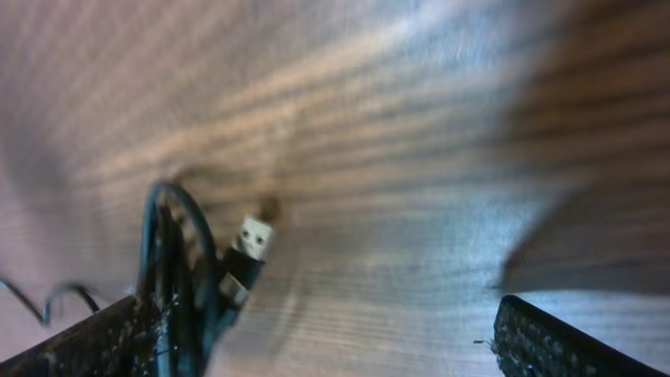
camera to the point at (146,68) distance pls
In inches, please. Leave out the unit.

5.1

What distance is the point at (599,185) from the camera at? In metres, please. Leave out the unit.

0.079

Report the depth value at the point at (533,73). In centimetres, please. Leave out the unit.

7.5

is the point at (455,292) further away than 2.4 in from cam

Yep

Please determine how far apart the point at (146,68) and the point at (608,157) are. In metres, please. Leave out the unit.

0.149

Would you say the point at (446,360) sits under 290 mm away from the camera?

Yep

